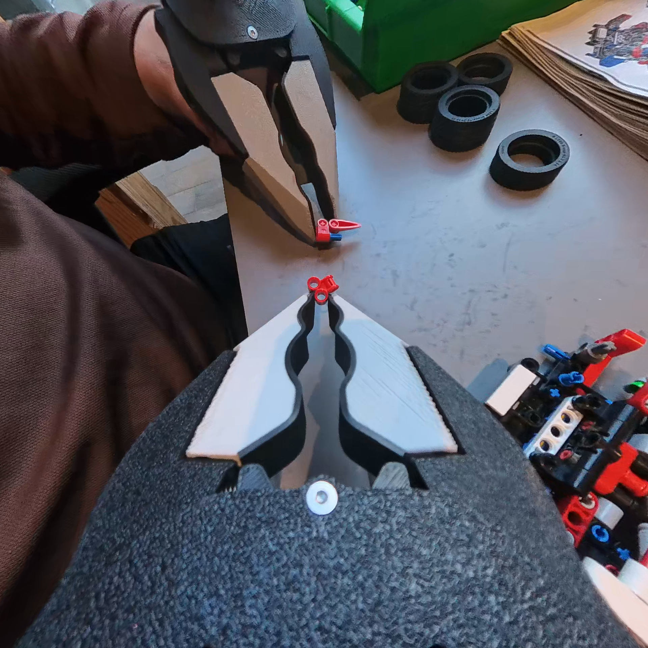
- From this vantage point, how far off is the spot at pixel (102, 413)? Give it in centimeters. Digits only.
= 16.0
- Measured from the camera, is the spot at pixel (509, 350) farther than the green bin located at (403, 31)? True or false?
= False
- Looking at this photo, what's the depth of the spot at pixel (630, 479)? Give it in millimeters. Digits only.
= 102
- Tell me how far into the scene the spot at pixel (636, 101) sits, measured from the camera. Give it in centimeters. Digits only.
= 17.9
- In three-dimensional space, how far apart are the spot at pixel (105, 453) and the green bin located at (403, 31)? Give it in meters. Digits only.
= 0.363
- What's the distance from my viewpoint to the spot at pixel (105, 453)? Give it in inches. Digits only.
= 6.2
